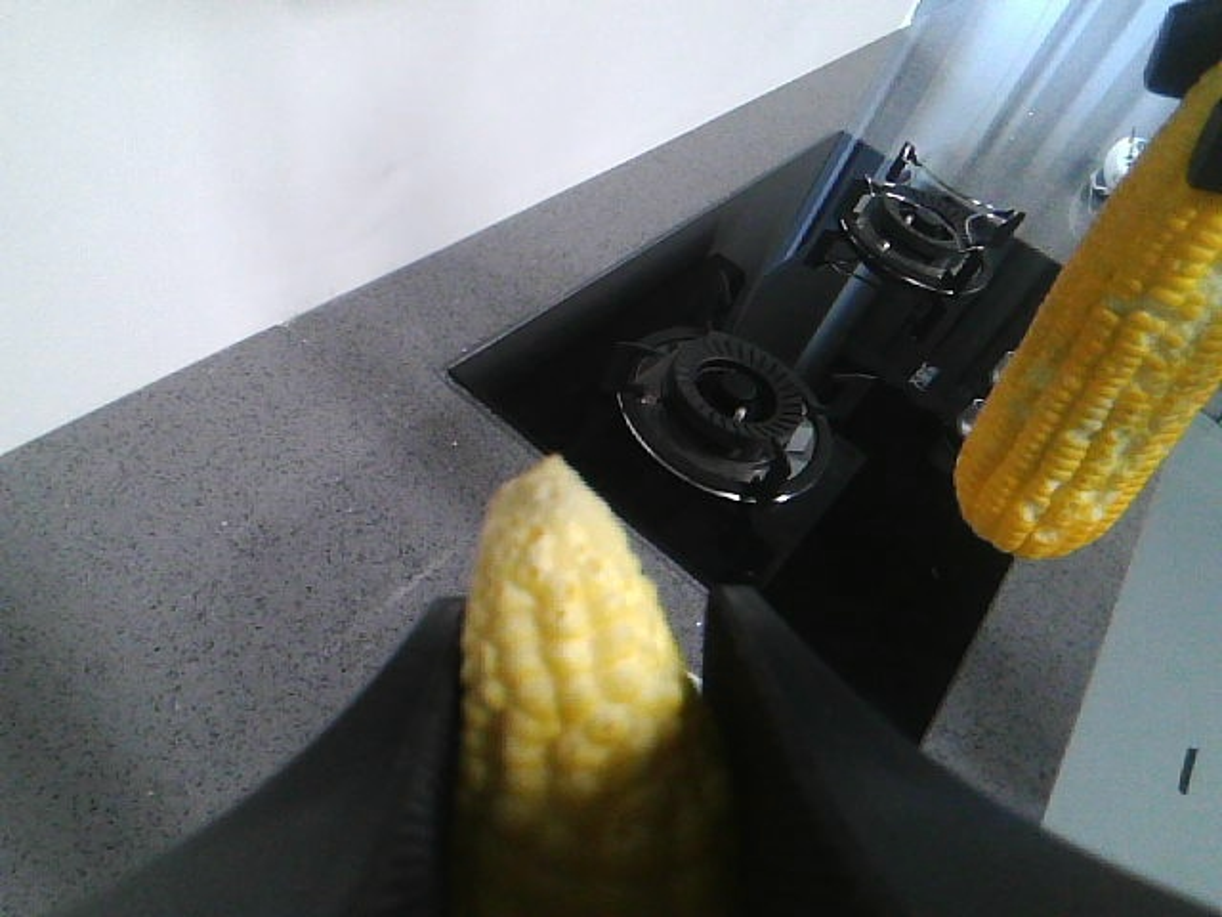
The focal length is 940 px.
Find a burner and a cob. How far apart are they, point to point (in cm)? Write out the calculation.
Burner: at (728, 419), depth ≈ 69.5 cm
Cob: at (592, 810), depth ≈ 9.0 cm
Gap across the image ≈ 10.7 cm
Depth gap = 69.5 - 9.0 = 60.5 cm
Distance = sqrt(gap across the image^2 + depth gap^2) = sqrt(10.7^2 + 60.5^2) = 61.4 cm
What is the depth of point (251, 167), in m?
0.559
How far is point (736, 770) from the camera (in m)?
0.077
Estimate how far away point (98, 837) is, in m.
0.428
